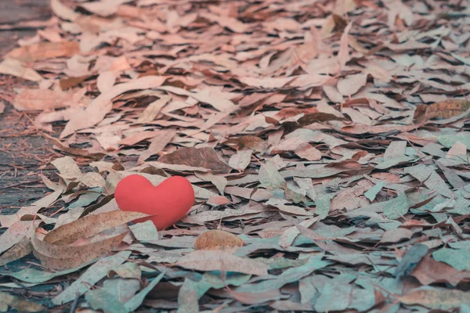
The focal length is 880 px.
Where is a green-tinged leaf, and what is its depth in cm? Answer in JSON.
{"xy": [287, 276], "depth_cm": 77.3}
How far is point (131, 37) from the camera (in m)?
1.527
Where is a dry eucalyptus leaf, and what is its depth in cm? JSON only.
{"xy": [217, 240], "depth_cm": 81.7}
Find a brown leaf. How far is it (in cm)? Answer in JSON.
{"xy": [106, 103], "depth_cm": 120.8}
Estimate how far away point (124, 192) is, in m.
0.869
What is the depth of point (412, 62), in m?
1.282
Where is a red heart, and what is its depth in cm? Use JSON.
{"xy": [156, 199], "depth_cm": 86.5}
